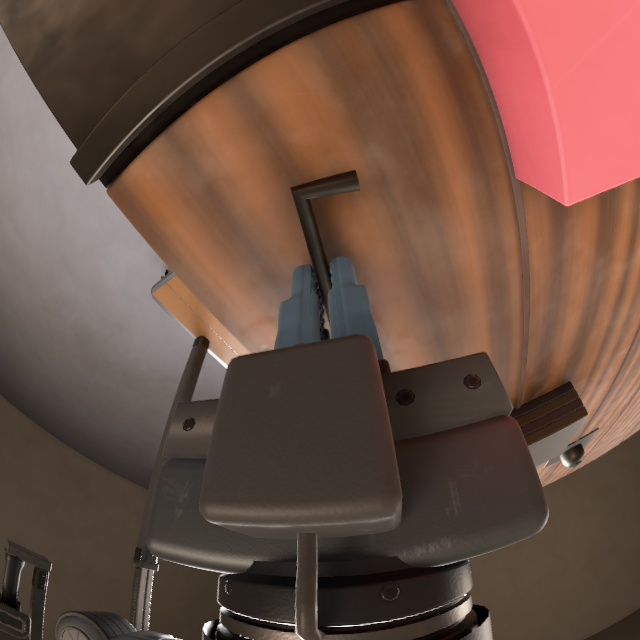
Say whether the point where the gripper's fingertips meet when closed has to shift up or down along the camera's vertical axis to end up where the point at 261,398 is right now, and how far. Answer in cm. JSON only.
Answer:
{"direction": "down", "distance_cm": 3.5}

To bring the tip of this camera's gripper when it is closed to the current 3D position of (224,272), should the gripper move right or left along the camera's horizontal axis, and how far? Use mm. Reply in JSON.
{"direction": "left", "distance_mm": 58}

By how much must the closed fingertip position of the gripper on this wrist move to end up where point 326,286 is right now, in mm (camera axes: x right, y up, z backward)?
(0, -3, 10)

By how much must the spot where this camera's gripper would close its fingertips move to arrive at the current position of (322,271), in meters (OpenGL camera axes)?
(-0.002, 0.003, 0.015)

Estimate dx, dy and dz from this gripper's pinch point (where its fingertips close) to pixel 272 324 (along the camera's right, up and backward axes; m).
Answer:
(-0.034, -0.023, -0.029)

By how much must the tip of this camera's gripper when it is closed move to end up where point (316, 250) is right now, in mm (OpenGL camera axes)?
(-5, 12, 23)

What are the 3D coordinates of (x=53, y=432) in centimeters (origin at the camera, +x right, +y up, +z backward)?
(-341.3, -144.1, -237.6)

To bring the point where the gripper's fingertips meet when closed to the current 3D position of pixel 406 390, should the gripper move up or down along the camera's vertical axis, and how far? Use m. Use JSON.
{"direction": "down", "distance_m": 0.038}

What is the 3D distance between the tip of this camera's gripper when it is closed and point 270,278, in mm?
32

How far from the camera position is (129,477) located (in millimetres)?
3132

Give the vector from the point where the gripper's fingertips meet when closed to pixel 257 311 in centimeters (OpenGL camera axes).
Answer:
(-4.3, -1.5, -2.1)

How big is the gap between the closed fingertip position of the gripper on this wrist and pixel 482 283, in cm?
10.2

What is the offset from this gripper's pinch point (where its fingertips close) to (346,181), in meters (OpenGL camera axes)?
(0.008, 0.038, 0.045)

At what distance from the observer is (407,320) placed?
18.6 cm

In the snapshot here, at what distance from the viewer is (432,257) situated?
155 mm

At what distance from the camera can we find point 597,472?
2.234m

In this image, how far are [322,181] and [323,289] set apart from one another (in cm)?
5.6

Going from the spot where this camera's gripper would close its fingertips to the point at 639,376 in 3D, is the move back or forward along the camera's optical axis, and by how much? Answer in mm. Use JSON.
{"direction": "forward", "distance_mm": 133}
